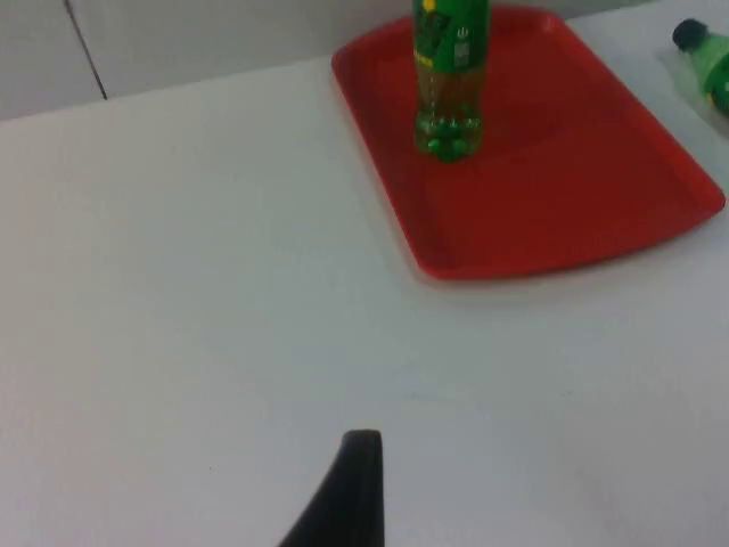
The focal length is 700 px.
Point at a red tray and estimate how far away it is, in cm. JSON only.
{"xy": [575, 181], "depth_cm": 60.0}
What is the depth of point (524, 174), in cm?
61.1
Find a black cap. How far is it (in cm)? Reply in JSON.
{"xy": [691, 31], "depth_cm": 68.1}
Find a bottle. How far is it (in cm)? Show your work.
Position in the image: (451, 27)
Opposite edges: (418, 80), (482, 80)
Apparent span = 482 - 418 = 64 px
Real span ≈ 5.2 cm
Depth = focal length · real span / apparent span = 700 · 5.2 / 64 = 56.9 cm
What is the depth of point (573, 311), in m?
0.507
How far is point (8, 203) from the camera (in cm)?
62.4
